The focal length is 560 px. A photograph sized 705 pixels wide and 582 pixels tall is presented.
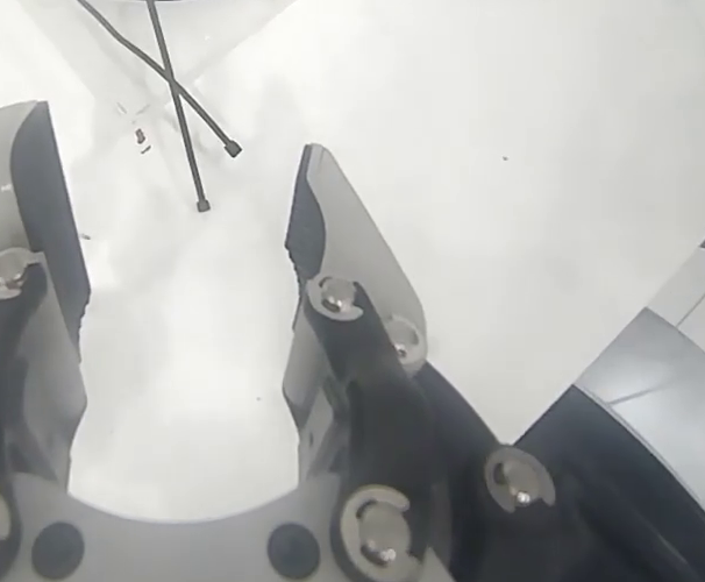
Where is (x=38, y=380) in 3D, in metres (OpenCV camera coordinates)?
(-0.047, 0.015, 0.080)

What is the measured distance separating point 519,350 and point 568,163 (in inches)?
3.23

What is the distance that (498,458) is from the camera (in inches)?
3.46

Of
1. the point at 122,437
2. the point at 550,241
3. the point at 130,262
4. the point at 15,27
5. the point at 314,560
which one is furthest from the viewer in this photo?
the point at 550,241

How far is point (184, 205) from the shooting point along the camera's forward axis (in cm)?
20.7

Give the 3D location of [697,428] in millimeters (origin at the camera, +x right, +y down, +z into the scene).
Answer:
(393, 154, 806)

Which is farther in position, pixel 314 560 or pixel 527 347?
pixel 527 347

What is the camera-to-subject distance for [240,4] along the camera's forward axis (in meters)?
0.191

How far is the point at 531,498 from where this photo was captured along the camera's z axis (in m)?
0.085

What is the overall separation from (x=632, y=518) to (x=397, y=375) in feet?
2.619

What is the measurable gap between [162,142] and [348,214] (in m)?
0.114

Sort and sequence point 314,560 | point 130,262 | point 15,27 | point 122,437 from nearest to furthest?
point 314,560 → point 15,27 → point 130,262 → point 122,437

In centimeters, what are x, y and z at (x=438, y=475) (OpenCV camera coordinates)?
(1.1, 2.4, 8.6)

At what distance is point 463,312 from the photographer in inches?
10.29

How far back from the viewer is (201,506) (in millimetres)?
249

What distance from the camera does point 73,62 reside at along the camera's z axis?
17.6 centimetres

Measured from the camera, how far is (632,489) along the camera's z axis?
0.779 meters

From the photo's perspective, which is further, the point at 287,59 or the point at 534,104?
the point at 534,104

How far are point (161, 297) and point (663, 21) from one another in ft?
0.784

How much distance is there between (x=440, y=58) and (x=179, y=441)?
18.7 cm

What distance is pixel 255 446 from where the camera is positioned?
0.249 meters

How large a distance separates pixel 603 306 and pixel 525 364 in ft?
0.141
